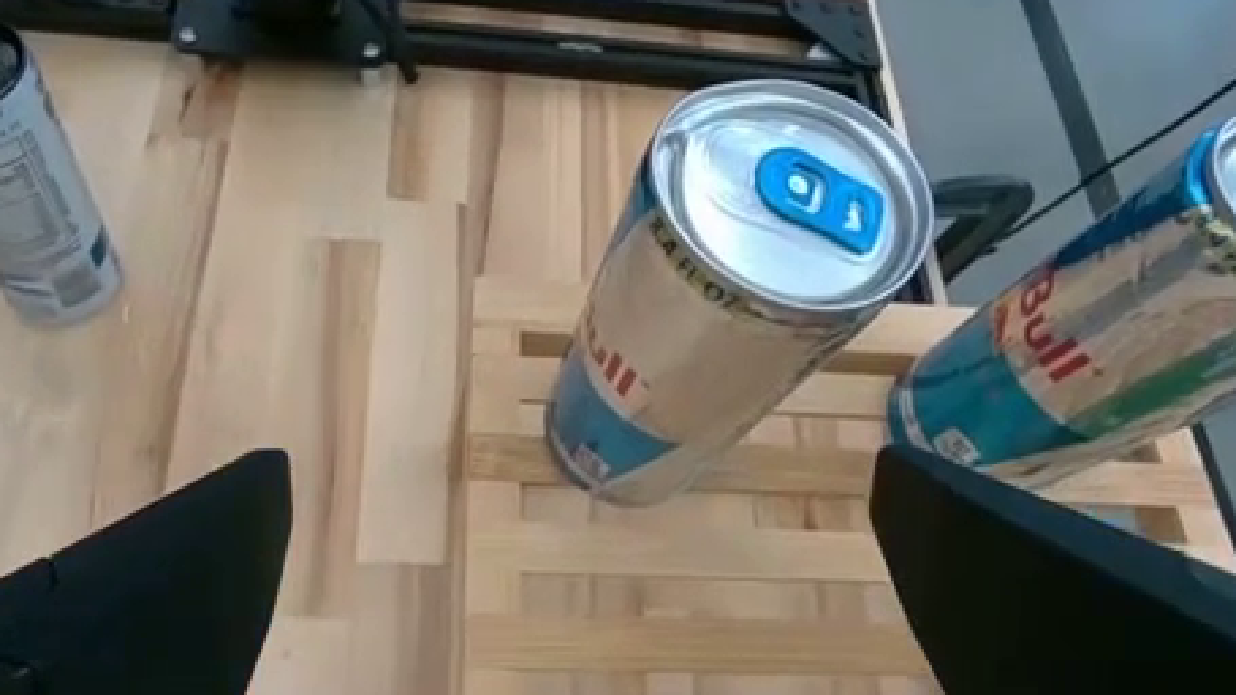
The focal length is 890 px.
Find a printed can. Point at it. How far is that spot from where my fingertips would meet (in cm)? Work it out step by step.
Where the fingertips would meet: pixel (596, 480), depth ≈ 10.9 cm
Printed can: pixel (1212, 291), depth ≈ 18.0 cm
Ahead = object depth - fingertip depth = 18.0 - 10.9 = 7.1 cm
Right of the fingertips ≈ 13.3 cm
Down from the fingertips ≈ -2.6 cm
Straight-line distance = sqrt(ahead^2 + right^2 + down^2) = sqrt(7.1^2 + 13.3^2 + (-2.6)^2) = 15.3 cm
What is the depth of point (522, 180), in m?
0.524
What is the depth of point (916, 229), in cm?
16.0
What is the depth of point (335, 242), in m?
0.491
